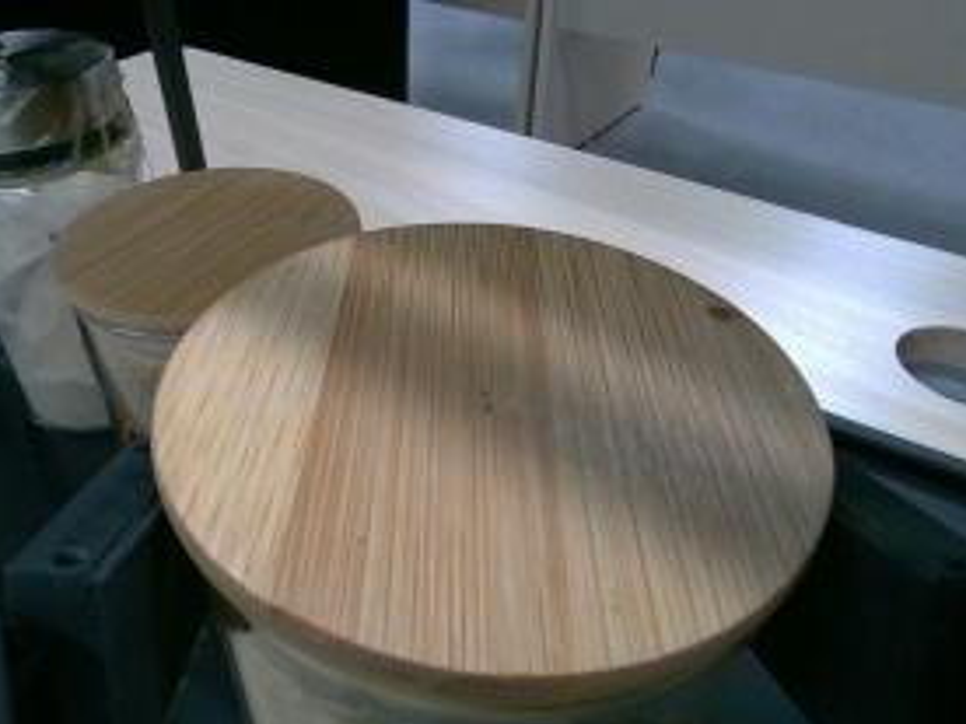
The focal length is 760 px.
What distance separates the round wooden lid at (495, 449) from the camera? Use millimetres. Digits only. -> 73
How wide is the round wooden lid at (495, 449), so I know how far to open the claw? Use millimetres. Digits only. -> 64
